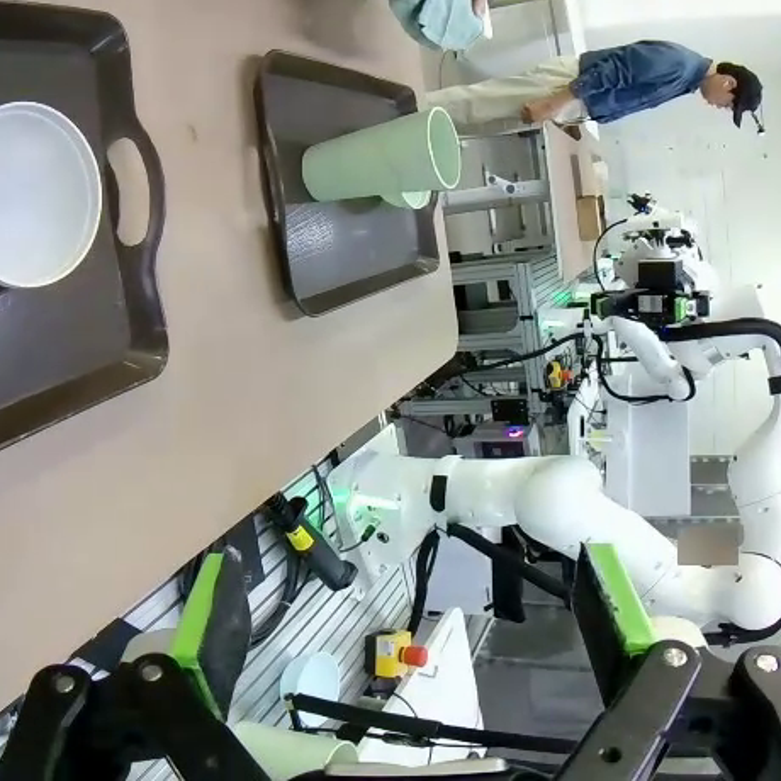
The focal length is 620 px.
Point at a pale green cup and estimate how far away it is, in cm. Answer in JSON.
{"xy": [398, 160], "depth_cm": 58.2}
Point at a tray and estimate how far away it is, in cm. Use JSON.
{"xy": [17, 357], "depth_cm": 33.3}
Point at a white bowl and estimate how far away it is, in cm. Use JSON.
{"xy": [24, 199], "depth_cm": 30.4}
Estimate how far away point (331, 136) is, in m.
0.698
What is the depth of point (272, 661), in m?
0.781
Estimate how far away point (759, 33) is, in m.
3.424
